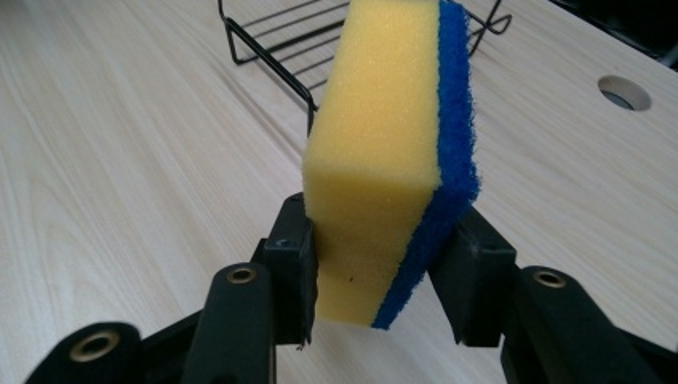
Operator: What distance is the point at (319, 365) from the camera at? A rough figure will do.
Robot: 18 cm from the camera.
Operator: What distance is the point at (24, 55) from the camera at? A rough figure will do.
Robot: 28 cm from the camera.
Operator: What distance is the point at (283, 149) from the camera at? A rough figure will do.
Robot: 25 cm from the camera.
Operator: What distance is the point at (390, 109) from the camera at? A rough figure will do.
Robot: 7 cm from the camera.
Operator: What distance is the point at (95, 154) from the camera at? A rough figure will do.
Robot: 24 cm from the camera.
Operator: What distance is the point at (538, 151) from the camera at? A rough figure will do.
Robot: 28 cm from the camera.
